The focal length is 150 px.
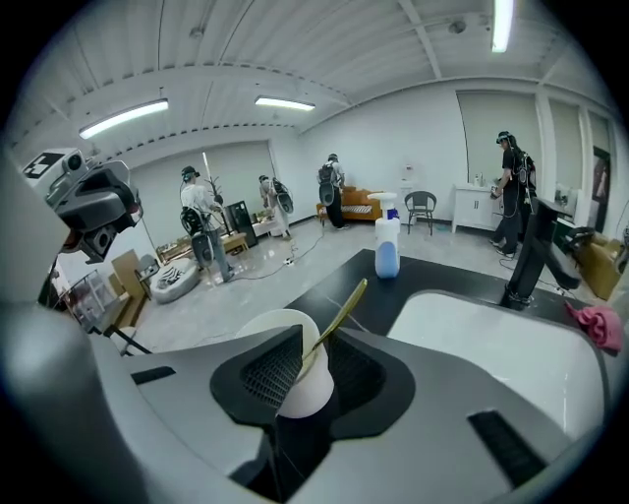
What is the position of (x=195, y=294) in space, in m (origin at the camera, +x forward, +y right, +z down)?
(1.673, -1.662, 0.599)

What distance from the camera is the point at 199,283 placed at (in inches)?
76.38

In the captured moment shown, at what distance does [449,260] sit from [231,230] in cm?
371.2

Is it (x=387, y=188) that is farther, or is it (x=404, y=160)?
(x=387, y=188)

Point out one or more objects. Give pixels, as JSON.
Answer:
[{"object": "cup", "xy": [311, 393]}, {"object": "spoon", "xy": [345, 308]}]

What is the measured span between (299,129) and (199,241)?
3.895m

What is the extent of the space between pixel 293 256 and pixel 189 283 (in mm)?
1649

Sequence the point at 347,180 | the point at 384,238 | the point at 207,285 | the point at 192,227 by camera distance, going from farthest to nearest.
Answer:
1. the point at 347,180
2. the point at 207,285
3. the point at 192,227
4. the point at 384,238

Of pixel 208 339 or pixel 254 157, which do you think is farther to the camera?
pixel 254 157

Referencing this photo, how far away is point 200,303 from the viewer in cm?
148.9

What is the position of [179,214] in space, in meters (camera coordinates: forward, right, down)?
(2.355, -2.786, -0.758)

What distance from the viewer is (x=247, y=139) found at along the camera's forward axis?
279.2 cm

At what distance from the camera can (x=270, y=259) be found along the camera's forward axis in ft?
7.412

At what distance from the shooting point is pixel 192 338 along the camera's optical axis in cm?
102.0

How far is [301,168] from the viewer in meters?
3.855

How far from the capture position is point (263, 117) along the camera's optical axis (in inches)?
97.77

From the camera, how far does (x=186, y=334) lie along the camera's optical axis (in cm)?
105.9

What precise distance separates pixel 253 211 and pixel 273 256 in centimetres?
172.7
